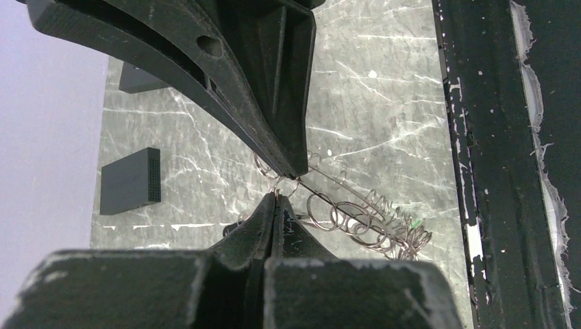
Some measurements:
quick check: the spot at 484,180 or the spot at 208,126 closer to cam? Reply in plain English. It's the spot at 484,180.
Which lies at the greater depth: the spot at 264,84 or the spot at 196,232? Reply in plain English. The spot at 196,232 is the farther one.
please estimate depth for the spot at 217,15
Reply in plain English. It's 9.9 centimeters away.
